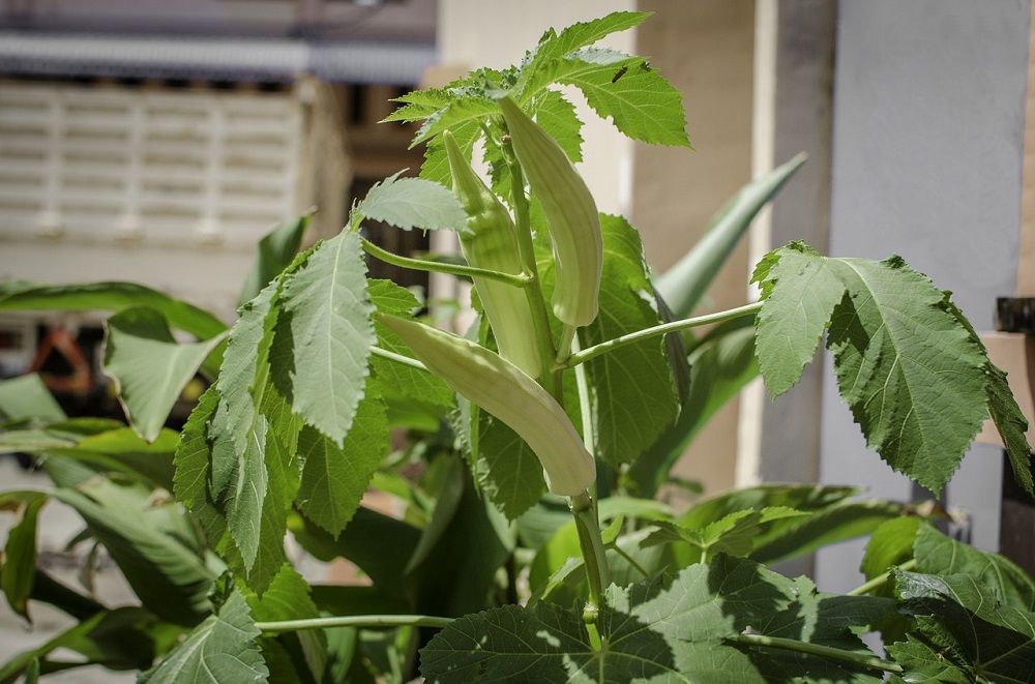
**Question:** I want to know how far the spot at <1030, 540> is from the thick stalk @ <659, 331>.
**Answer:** approximately 21.0 in

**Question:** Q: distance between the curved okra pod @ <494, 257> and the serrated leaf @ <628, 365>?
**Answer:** approximately 6.4 in

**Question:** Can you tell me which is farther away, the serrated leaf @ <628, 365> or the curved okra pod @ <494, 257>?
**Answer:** the serrated leaf

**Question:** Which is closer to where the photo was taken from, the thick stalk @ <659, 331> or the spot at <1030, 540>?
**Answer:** the thick stalk @ <659, 331>

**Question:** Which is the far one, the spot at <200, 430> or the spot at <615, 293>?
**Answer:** the spot at <615, 293>

